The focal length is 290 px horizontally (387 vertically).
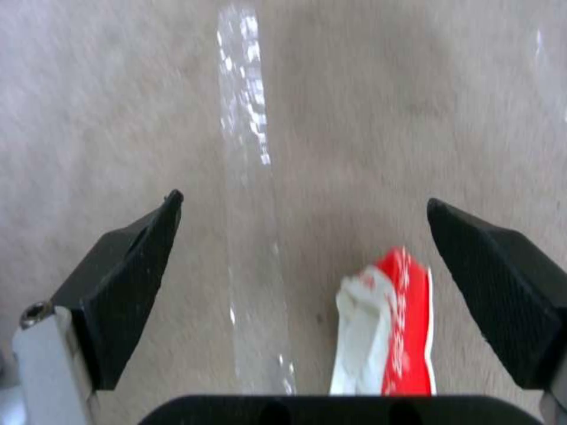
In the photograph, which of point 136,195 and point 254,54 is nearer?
point 136,195

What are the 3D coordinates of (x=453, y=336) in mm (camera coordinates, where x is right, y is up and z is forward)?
(136, -74, 234)

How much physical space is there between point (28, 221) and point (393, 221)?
0.302m

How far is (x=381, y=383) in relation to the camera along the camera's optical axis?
6.68 inches

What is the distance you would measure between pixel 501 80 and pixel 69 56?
46.0 centimetres

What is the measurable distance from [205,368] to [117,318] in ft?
0.469

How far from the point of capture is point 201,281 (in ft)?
0.742

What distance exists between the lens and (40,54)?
0.904 ft

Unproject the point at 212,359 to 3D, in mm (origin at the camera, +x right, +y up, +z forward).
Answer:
(-53, -79, 210)

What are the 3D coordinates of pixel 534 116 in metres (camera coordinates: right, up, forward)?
(0.276, 0.081, 0.318)

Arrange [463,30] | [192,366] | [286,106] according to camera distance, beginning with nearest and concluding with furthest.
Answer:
[192,366] < [286,106] < [463,30]

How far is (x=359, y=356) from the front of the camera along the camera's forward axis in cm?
18.9

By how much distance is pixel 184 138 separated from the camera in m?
0.264

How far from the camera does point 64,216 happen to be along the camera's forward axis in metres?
0.230

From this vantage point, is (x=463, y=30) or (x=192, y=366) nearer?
(x=192, y=366)

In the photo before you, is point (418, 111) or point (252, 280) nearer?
point (252, 280)

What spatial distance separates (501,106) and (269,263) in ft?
0.951

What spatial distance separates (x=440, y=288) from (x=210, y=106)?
0.241 metres

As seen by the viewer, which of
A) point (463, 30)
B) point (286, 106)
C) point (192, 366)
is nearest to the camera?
point (192, 366)

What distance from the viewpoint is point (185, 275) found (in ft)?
0.743

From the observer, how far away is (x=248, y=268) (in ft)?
0.766

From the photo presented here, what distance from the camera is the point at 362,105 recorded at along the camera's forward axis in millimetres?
297

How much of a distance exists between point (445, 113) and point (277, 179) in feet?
0.629
